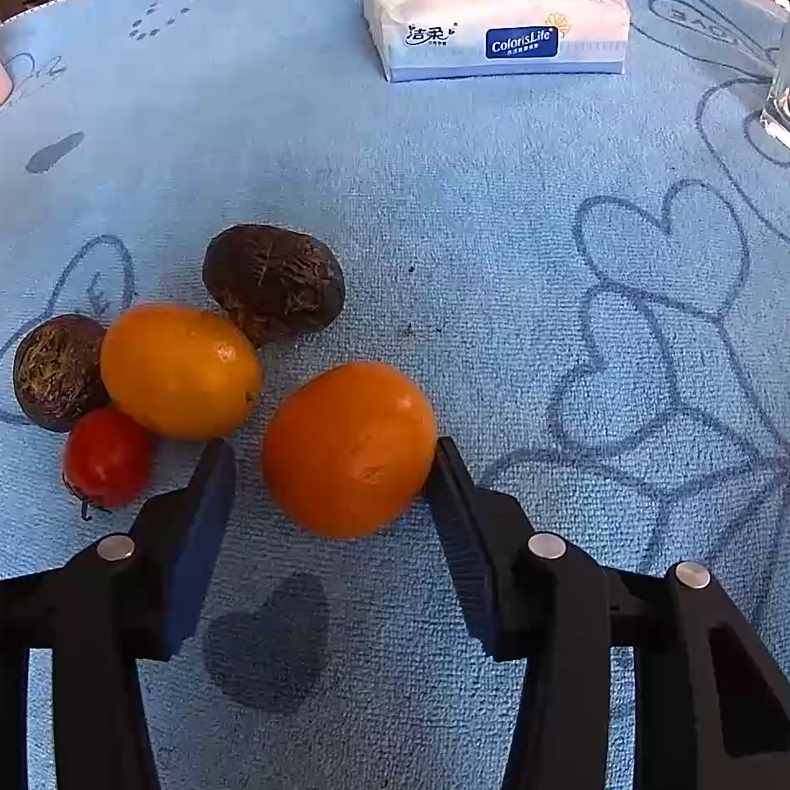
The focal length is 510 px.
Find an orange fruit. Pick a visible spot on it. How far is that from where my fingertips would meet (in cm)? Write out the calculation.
Where the fingertips would meet: at (330, 464), depth ≈ 12.9 cm
Orange fruit: at (348, 445), depth ≈ 10.1 cm
Forward = object depth − fingertip depth = 10.1 − 12.9 = -2.8 cm
Right of the fingertips ≈ 0.3 cm
Down from the fingertips ≈ -1.2 cm
Straight-line distance = √(forward² + right² + down²) = √((-2.8)² + 0.3² + (-1.2)²) = 3.1 cm
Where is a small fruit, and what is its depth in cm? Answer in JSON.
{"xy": [55, 367], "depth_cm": 13.4}
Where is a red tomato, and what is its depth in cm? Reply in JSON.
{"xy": [106, 452], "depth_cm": 12.0}
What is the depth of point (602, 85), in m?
0.20
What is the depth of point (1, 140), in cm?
26.0
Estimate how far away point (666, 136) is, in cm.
17.0
